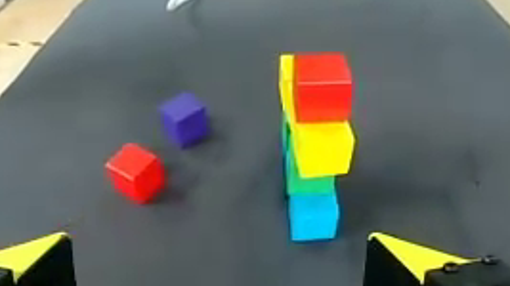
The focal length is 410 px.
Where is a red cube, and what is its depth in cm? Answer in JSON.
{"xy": [134, 170], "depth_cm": 29.1}
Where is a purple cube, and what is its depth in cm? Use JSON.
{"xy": [186, 117], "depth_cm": 33.6}
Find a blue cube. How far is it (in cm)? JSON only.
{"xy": [312, 212], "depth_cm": 25.4}
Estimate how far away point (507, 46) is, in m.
0.450
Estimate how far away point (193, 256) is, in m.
0.262
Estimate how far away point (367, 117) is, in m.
0.364
